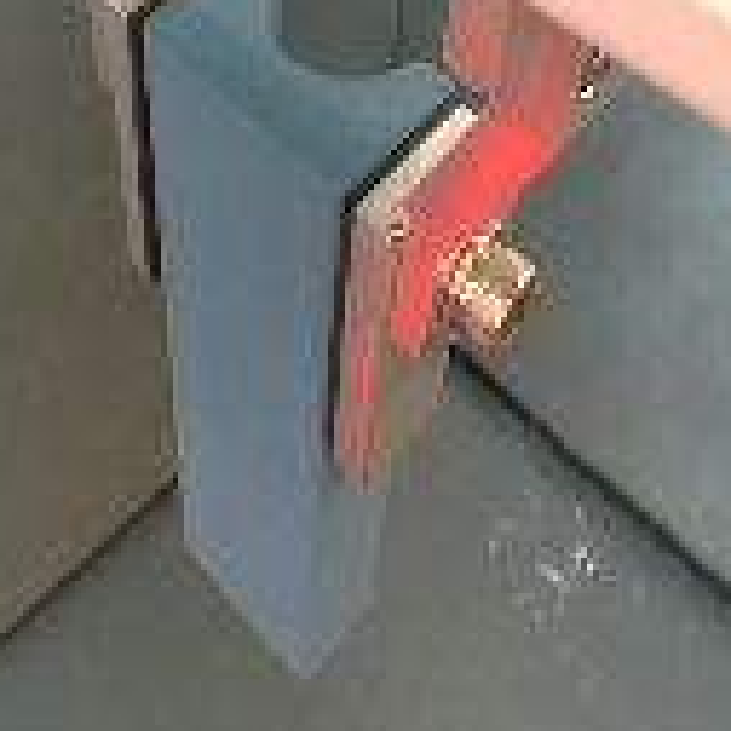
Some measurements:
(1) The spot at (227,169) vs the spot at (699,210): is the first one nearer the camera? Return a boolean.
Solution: true
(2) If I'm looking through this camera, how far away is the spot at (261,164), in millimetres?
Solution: 123
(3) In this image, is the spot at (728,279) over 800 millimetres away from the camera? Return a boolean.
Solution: false
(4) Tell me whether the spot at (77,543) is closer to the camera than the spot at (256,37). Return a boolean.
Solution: false
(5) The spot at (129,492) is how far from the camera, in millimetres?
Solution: 355
